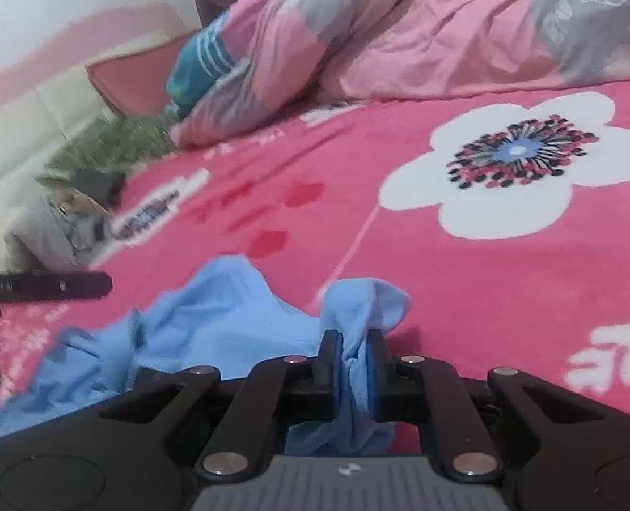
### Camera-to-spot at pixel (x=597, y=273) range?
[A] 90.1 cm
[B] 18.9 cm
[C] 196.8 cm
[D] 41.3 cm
B

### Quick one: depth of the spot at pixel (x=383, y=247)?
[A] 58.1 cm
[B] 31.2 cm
B

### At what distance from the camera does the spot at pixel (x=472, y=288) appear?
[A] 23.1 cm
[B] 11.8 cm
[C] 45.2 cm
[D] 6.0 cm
A

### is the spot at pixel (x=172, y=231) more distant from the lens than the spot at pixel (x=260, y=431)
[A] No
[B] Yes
B

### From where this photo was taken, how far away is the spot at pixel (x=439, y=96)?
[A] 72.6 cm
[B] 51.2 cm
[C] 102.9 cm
B

